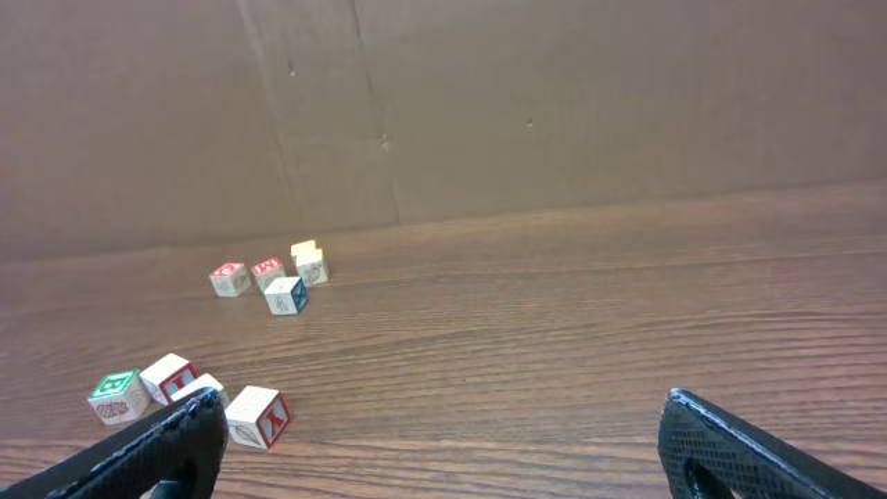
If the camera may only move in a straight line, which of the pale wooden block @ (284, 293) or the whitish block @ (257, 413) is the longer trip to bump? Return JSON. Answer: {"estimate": "the pale wooden block"}
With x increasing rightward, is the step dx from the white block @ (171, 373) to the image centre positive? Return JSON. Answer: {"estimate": "yes"}
